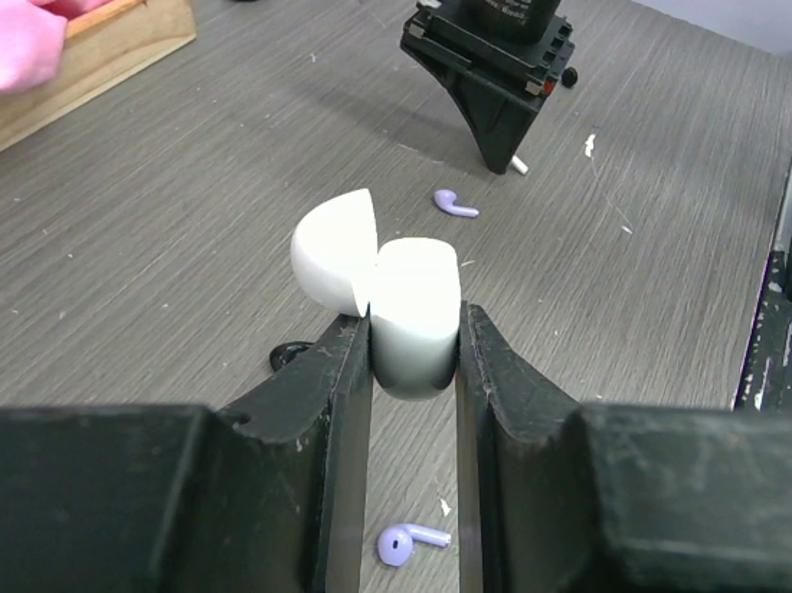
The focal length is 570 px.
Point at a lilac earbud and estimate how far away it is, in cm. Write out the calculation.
Pixel: (396, 541)
Endpoints: (379, 553), (434, 530)
Apparent span = sqrt((434 - 379)^2 + (553 - 530)^2) = 60 px
True span ≈ 2.6 cm
Depth = focal length * true span / apparent span = 570 * 2.6 / 60 = 24.7 cm
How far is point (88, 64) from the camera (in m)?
0.41
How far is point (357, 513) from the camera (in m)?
0.11
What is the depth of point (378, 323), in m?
0.12
